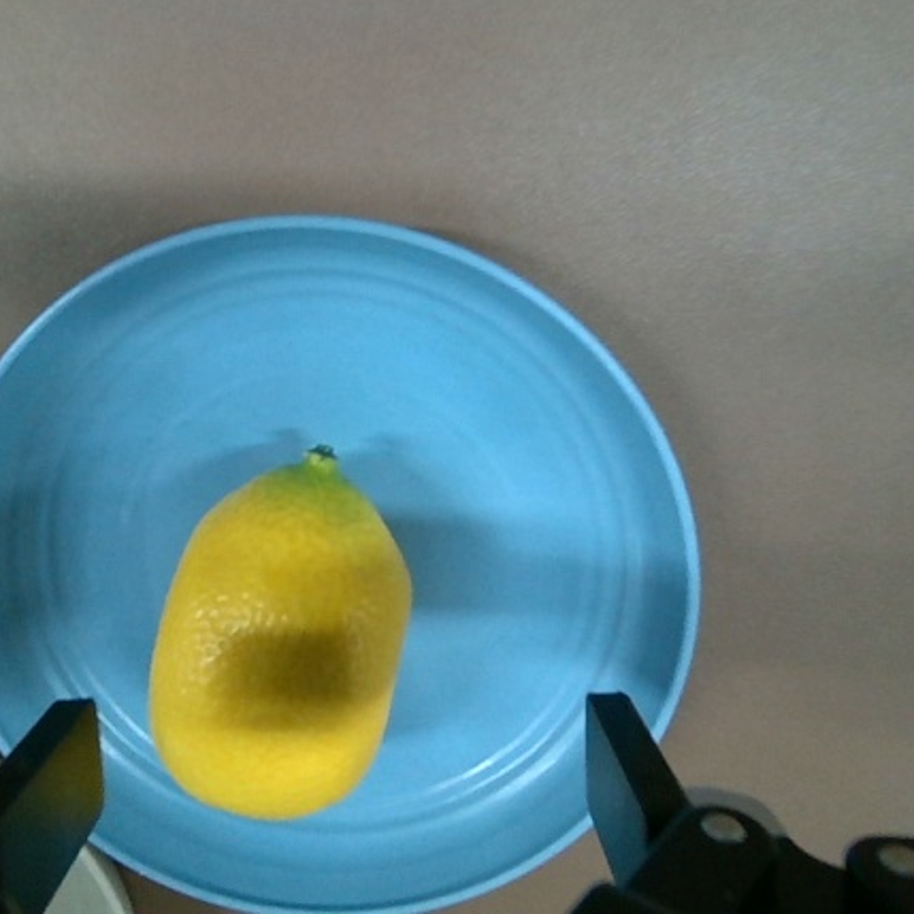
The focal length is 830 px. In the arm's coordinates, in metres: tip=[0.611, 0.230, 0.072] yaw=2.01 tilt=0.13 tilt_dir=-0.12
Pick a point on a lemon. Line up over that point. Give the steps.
Lemon: pixel (278, 648)
Where the gripper would land: (353, 664)
Gap right in the picture ≈ -0.015 m
Gap up in the picture ≈ 0.005 m
Picture right, in the arm's axes = (cos(yaw), sin(yaw)) = (cos(2.01), sin(2.01)) = (-0.425, 0.905)
Picture up, in the arm's axes = (-sin(yaw), cos(yaw)) = (-0.905, -0.425)
Move = gap right × picture right + gap up × picture up = -0.015 × (-0.425, 0.905) + 0.005 × (-0.905, -0.425) = (0.002, -0.016) m
Target = tip + move = (0.611, 0.230) + (0.002, -0.016) = (0.613, 0.214) m
Length of the move = √(0.002² + (-0.016)²) = 0.016 m
Lined up before the move (within 0.02 m)? 0.016 < 0.02, so yes
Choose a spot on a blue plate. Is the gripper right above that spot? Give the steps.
Blue plate: pixel (239, 344)
Where the gripper would land: (353, 664)
Gap right in the picture ≈ -0.033 m
Gap up in the picture ≈ 0.063 m
Picture right, in the arm's axes = (cos(yaw), sin(yaw)) = (cos(2.01), sin(2.01)) = (-0.425, 0.905)
Picture up, in the arm's axes = (-sin(yaw), cos(yaw)) = (-0.905, -0.425)
Move = gap right × picture right + gap up × picture up = -0.033 × (-0.425, 0.905) + 0.063 × (-0.905, -0.425) = (-0.043, -0.057) m
Target = tip + move = (0.611, 0.230) + (-0.043, -0.057) = (0.568, 0.173) m
Length of the move = √((-0.043)² + (-0.057)²) = 0.071 m
Lined up (within 0.02 m)? 0.071 ≥ 0.02, so no
